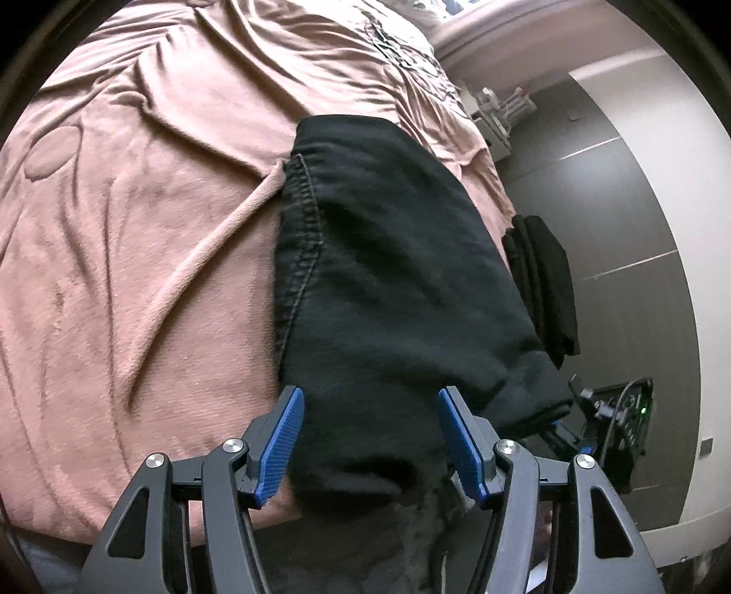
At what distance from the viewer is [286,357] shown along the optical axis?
0.146 metres

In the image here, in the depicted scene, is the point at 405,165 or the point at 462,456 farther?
the point at 405,165

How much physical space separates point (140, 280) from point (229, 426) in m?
0.095

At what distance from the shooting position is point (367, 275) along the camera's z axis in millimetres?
167

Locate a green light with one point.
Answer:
(644, 411)

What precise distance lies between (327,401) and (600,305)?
143.8cm

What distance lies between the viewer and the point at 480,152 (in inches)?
19.68

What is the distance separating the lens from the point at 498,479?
2.56 inches

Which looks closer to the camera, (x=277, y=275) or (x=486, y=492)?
(x=486, y=492)

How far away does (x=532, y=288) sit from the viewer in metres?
0.458

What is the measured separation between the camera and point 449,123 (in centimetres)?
44.6

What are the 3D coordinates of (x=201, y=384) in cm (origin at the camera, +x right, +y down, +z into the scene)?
(-8.9, 3.6, 13.0)

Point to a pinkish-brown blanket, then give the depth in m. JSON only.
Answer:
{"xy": [136, 228], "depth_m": 0.116}

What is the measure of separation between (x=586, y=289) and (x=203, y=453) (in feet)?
4.951

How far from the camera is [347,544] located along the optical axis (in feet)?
0.508

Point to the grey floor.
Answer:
(616,205)

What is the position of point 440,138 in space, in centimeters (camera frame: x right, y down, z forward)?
(13.7, -33.2, 43.1)

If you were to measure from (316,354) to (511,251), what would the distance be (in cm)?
48.5

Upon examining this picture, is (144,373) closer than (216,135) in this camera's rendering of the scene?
Yes

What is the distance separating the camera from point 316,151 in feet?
0.569
